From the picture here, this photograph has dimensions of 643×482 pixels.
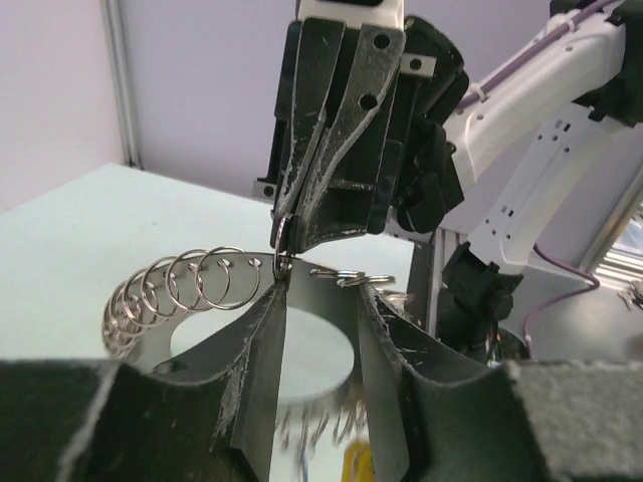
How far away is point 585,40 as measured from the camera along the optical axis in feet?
1.051

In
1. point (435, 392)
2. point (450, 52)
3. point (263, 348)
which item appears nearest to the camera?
point (435, 392)

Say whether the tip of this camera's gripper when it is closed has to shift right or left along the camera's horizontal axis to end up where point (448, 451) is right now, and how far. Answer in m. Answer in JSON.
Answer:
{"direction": "right", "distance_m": 0.019}

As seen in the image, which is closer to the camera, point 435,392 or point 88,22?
point 435,392

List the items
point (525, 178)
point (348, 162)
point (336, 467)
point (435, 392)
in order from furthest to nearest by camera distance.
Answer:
point (525, 178)
point (336, 467)
point (348, 162)
point (435, 392)

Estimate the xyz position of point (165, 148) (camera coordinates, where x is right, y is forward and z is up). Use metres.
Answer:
(-0.377, 0.921, 0.227)

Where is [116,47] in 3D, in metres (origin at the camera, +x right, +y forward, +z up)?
(-0.433, 0.804, 0.407)

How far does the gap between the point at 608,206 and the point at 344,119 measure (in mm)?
754

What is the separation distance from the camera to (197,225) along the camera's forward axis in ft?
2.377

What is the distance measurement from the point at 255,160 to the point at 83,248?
1.277 ft

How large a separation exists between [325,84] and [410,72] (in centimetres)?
5.3

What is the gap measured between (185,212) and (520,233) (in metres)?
0.586

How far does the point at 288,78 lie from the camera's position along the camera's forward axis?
0.203 metres

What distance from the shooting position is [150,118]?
893 millimetres

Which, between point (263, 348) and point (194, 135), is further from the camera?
point (194, 135)

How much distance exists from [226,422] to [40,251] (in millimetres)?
684

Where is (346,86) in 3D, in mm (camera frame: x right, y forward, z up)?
(10, 181, 73)

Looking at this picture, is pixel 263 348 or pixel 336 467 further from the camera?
pixel 336 467

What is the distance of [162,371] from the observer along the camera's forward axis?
7.2cm

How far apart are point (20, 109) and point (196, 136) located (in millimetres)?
319

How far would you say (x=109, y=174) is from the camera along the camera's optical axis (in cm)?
83.5

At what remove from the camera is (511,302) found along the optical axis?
19.43 inches

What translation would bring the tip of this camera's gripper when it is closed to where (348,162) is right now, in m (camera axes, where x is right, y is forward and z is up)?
(0.013, 0.048, 0.059)

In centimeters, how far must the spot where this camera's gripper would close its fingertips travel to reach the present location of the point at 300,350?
39.1

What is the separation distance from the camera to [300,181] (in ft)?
0.495

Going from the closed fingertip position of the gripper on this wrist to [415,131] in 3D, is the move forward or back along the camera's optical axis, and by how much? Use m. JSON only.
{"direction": "forward", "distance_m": 0.144}

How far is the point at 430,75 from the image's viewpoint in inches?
8.05
